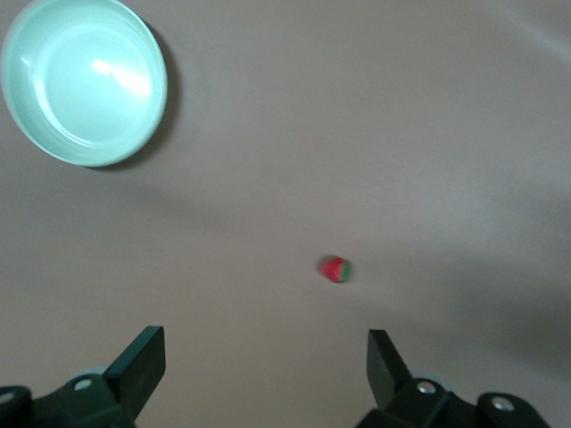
how far away is the round pale mint-green glossy plate located at x=85, y=80 from the surface at x=283, y=308
Report lengths in mm. Answer in a sentence.
The surface at x=283, y=308 and the round pale mint-green glossy plate located at x=85, y=80 sit about 379 millimeters from each other.

depth from camera for the round pale mint-green glossy plate located at x=85, y=80
Report lengths in mm. Answer in a sentence.
The z-distance from the camera to the round pale mint-green glossy plate located at x=85, y=80 is 423 millimeters.

What's the distance from my viewpoint to the surface at x=362, y=219, in mm? Answer in a sentence.
Measured from the camera, the surface at x=362, y=219 is 435 millimeters away.

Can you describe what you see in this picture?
Two black gripper fingers reach in from the bottom edge over a plain grey-beige surface, with a shiny pale mint-green dish at the upper left and a small red object with a green end near the middle.

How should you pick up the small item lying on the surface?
Pinch it gently from both sides.

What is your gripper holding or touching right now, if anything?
Nothing; the gripper is empty.

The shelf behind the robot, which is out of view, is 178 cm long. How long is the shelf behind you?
178 cm

